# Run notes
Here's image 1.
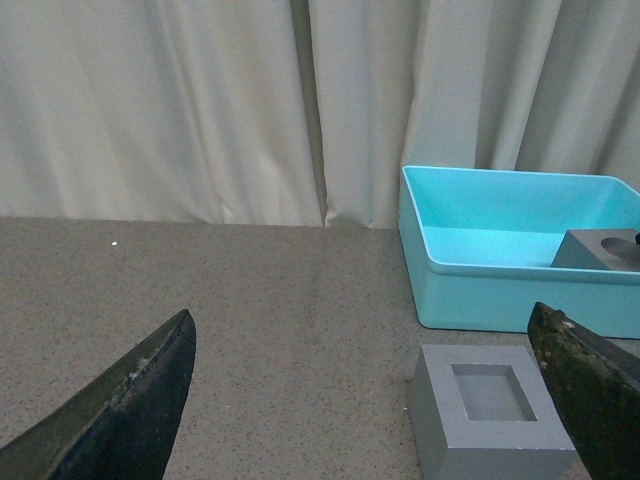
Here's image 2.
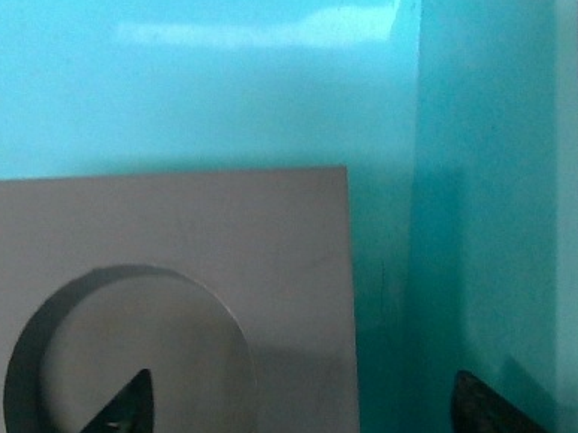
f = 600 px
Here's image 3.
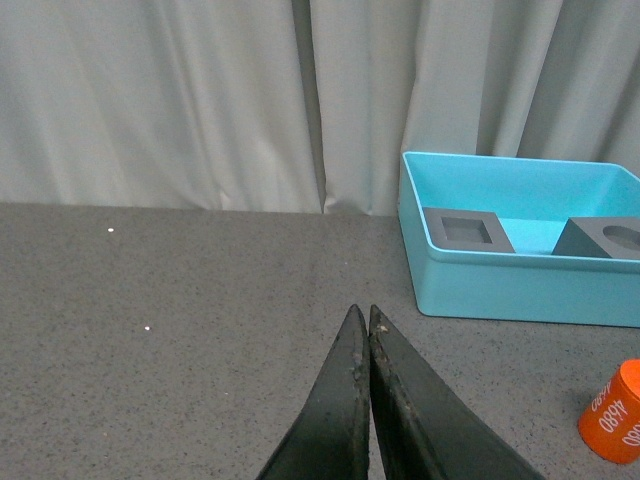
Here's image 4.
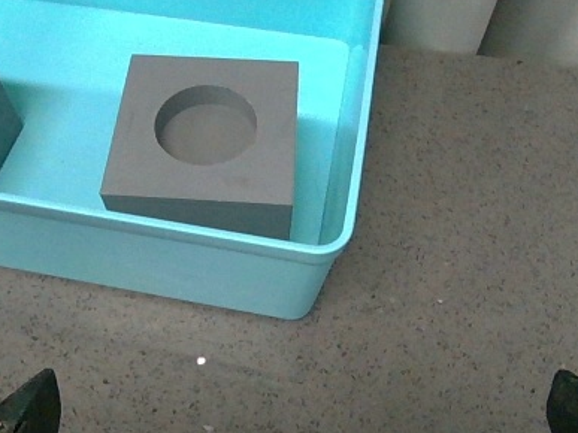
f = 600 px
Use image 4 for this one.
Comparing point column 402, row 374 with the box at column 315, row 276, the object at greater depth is point column 402, row 374.
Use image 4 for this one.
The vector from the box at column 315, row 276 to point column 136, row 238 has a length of 8.1cm.
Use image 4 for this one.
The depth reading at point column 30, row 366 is 30.4cm.
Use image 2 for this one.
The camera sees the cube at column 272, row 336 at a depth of 11.5cm.
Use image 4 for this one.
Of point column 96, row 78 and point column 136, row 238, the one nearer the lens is point column 136, row 238.
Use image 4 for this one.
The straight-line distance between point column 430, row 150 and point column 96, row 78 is 23.2cm.
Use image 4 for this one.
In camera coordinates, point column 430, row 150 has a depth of 39.6cm.
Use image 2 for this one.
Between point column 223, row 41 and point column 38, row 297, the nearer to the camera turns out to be point column 38, row 297.
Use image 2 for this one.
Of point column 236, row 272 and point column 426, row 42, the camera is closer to point column 236, row 272.
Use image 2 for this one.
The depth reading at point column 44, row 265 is 11.9cm.
